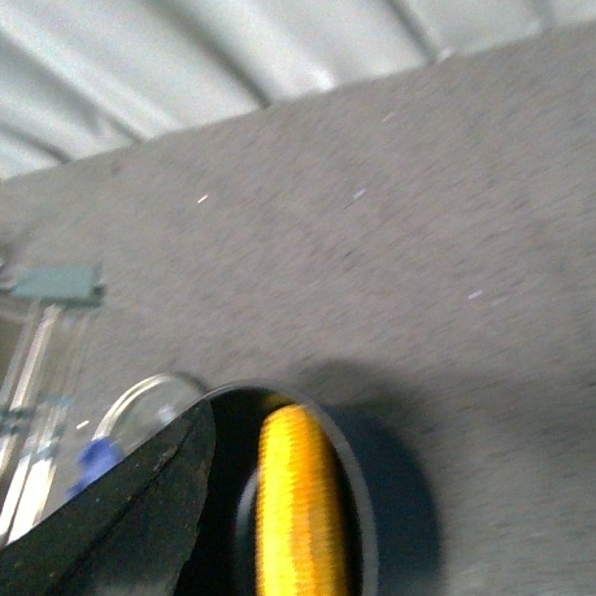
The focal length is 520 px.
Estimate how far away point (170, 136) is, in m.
0.557
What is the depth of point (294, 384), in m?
0.368
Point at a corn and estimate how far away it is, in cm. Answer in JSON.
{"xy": [301, 557], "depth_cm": 25.6}
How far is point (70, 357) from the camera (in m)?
0.545
